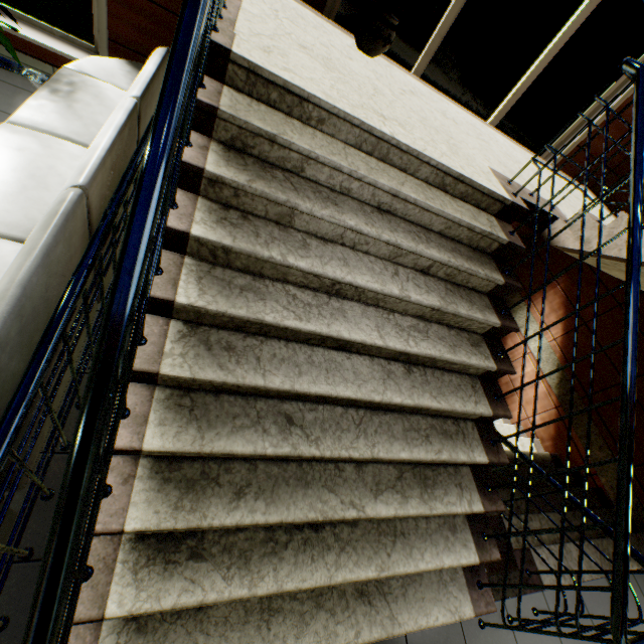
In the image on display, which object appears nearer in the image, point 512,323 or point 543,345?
point 512,323

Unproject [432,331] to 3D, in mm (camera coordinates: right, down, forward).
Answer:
(791, 69, 2312)

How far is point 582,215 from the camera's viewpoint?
221 centimetres

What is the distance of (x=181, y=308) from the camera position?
5.07 feet

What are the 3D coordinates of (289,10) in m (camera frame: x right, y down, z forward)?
(-0.29, -2.73, 2.82)

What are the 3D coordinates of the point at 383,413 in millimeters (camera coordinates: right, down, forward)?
(414, 609, 2152)

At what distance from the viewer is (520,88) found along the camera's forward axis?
4.21 meters

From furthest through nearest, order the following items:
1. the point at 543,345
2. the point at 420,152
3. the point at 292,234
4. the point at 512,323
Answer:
1. the point at 543,345
2. the point at 512,323
3. the point at 420,152
4. the point at 292,234

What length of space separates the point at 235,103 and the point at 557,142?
5.34 metres

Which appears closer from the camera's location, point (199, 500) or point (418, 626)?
point (199, 500)

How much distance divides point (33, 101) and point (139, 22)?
1.70 m

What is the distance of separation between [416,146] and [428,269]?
0.85 metres

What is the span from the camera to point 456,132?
3131mm

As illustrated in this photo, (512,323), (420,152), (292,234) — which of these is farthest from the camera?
(512,323)

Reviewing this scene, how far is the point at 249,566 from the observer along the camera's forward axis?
1.65 m

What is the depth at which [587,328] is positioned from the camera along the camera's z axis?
5031 mm

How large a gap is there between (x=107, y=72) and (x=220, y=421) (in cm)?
350

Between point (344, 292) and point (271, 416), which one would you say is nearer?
point (271, 416)

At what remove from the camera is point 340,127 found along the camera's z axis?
2061 mm

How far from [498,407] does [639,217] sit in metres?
1.48

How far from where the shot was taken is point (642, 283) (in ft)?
11.1

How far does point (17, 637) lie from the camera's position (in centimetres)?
143

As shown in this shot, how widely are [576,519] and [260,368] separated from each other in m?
4.26
